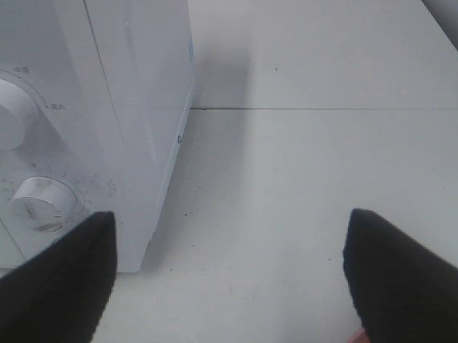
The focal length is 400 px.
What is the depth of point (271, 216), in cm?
38.9
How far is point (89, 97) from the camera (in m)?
0.23
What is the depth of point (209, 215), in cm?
39.3
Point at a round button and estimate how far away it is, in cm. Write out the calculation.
Position in the image: (5, 110)
Edges: (6, 81), (6, 150)
Apparent size = 150 - 81 = 69 px
True size: about 3.9 cm
Depth = focal length * true size / apparent size = 400 * 3.9 / 69 = 22.6 cm
